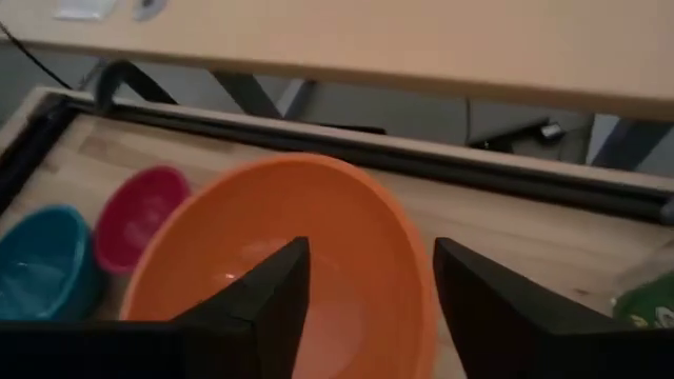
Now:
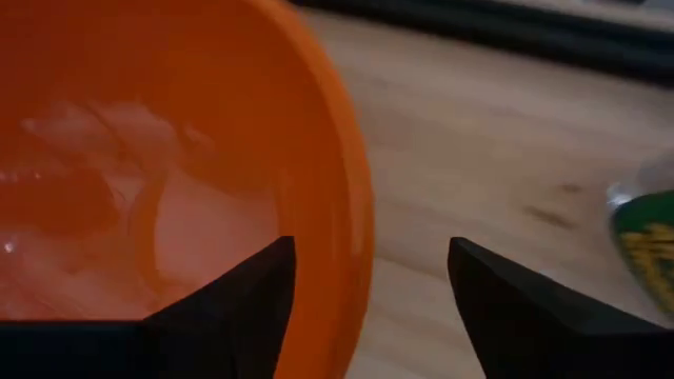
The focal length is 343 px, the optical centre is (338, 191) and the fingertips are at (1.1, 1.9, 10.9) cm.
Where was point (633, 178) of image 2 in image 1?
[619, 283]
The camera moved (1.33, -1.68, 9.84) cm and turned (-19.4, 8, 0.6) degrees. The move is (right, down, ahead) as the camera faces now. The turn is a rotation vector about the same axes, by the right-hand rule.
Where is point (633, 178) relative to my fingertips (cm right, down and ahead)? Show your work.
In image 1: (619, 283)
Lens distortion: small
Corrected for the turn = (619, 283) rotated by (19.4, -8, -0.6) degrees = (541, 159)
Shift in x = 541 - 633 = -92 px
Pixels from centre = 541 - 338 = 203 px
Depth = (focal length * move right - pixels from centre * move ahead) / shift = (343 * 1.33 - 203 * 9.84) / (-92) = (456.19 - 1997.52) / (-92) = -1541.33 / (-92) = 16.8 cm
Right of the camera = (x - centre x) * depth / focal length = (633 - 338) * 16.8 / 343 = 14.4 cm
Down from the camera = (y - centre y) * depth / focal length = (178 - 191) * 16.8 / 343 = -0.6 cm
From the fingertips = (right, down, depth) - fingertips = (14.4, -0.6, 16.8) - (1.1, 1.9, 10.9) = (13.3, -2.5, 5.9) cm
Is that point where the fingertips would close? no
